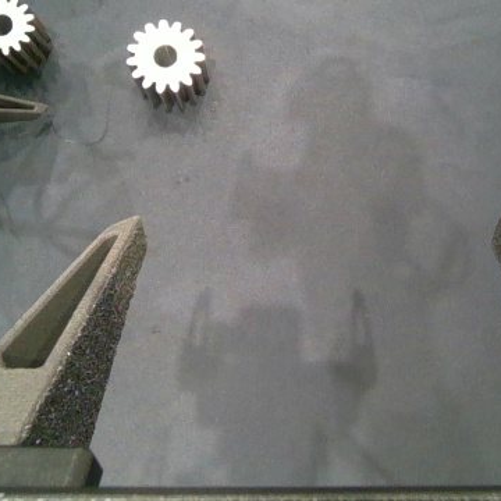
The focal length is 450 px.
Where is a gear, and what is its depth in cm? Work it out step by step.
Location: (167, 61)
Edge pixels: (136, 83), (202, 44)
Apparent size = √((202 - 136)² + (83 - 44)²) = 77 px
Actual size ≈ 5.0 cm
Distance = focal length · actual size / apparent size = 450 · 5.0 / 77 = 29.2 cm
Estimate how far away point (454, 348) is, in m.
0.308
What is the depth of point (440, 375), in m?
0.306
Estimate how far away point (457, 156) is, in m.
0.322
